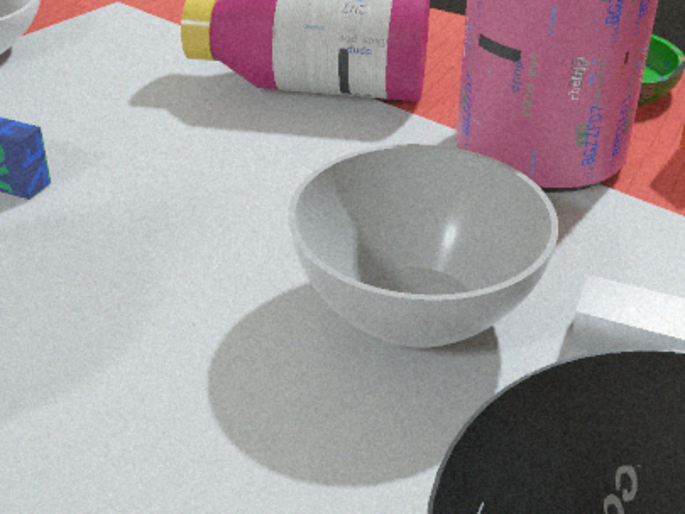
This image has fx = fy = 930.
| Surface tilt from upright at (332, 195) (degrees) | 18 degrees |
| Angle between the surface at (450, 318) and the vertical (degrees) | 16 degrees |
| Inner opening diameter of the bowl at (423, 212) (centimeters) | 8cm |
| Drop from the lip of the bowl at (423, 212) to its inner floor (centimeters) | 4cm |
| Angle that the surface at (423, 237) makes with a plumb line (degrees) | 41 degrees |
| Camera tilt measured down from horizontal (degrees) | 38 degrees |
